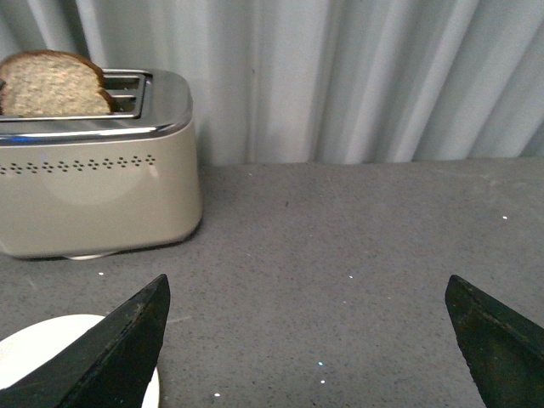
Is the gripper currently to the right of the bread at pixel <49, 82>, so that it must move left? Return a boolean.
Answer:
true
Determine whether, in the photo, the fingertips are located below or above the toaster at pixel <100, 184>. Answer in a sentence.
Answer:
In the photo, the fingertips are below the toaster at pixel <100, 184>.
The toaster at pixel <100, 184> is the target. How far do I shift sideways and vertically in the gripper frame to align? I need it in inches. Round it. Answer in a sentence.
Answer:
In the end effector's frame, pointing the fingers straight at the toaster at pixel <100, 184> calls for a shift of 7 inches to the left and 3 inches down.
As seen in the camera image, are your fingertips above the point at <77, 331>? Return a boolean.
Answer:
True.
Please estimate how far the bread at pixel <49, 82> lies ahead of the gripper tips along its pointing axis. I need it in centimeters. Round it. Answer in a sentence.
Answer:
To be level with the bread at pixel <49, 82>, the gripper must still advance 27 centimeters.
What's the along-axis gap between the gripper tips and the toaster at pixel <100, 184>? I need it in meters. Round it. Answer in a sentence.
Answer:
The approach-axis offset between the TCP and the toaster at pixel <100, 184> is 0.24 meters.
